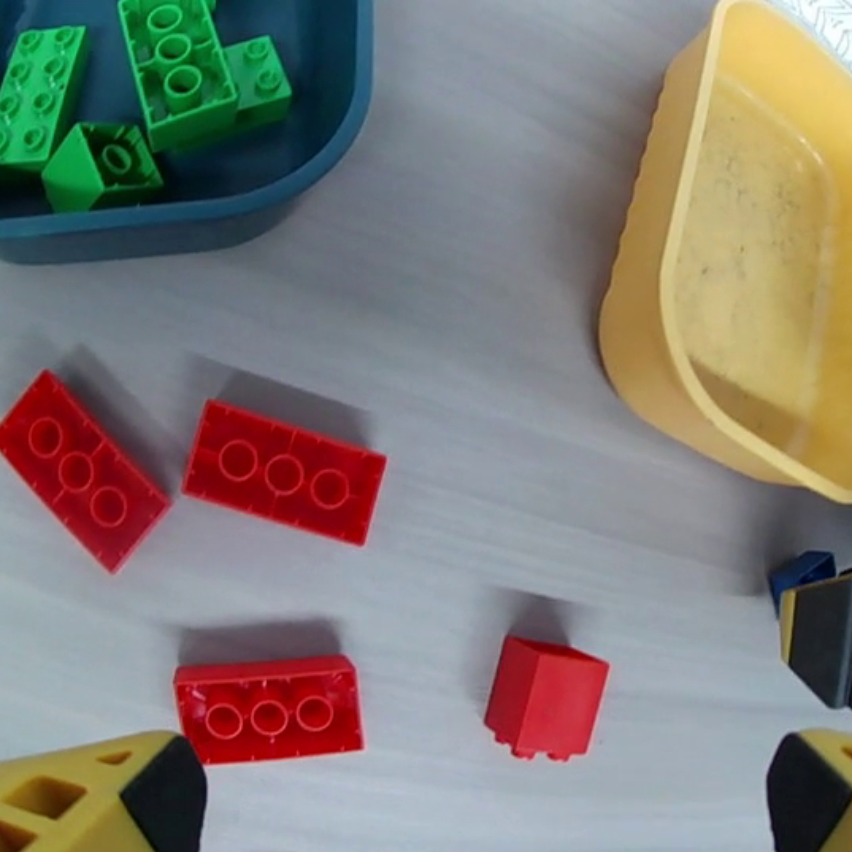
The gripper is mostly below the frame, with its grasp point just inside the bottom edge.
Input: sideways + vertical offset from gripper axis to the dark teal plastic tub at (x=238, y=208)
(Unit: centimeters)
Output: 6.4 cm left, 7.2 cm up
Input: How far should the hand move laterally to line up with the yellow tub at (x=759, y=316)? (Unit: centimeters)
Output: 15.3 cm right
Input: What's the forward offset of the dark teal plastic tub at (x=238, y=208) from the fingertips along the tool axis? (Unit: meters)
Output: 0.123 m
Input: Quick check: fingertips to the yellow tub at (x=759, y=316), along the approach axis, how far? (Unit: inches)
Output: 10.2 in
